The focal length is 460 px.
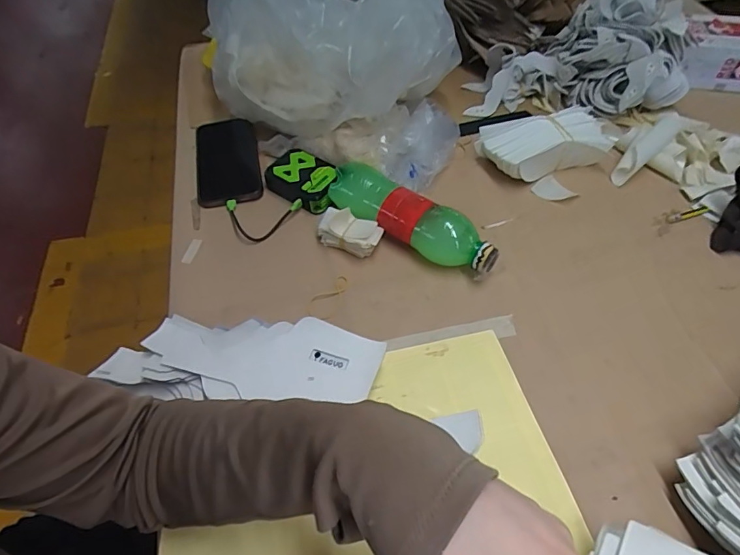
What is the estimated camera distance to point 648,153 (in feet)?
1.858

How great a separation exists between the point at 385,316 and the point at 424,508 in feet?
0.981

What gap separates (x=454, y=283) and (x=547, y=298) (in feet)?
0.314

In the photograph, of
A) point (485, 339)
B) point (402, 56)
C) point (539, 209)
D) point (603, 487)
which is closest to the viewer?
point (603, 487)

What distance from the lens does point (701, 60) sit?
2.191 feet

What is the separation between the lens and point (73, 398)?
0.279 metres

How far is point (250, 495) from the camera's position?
0.243 metres

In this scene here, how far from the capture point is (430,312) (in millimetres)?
467

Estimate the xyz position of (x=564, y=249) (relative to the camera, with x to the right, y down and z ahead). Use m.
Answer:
(0.217, -0.031, 0.512)

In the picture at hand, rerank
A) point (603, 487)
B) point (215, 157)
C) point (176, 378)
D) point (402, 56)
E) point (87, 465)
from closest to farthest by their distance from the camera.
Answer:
point (87, 465) < point (603, 487) < point (176, 378) < point (402, 56) < point (215, 157)

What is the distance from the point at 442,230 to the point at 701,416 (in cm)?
27.7

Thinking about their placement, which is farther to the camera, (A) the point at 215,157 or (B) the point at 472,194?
(A) the point at 215,157

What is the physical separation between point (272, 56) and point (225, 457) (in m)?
0.478

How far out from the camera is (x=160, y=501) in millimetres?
289

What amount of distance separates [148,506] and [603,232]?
51.5 centimetres

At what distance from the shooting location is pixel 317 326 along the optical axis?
0.415 meters

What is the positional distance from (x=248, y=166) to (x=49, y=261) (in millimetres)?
1104

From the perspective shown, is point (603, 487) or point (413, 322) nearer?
point (603, 487)

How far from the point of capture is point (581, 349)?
437 millimetres

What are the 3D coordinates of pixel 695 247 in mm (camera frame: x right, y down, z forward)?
(363, -33, 510)

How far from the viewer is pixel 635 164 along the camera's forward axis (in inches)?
22.11

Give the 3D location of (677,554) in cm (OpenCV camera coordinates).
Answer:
(18.7, 16.9, 27.8)

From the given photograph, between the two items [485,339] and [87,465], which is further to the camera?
[485,339]
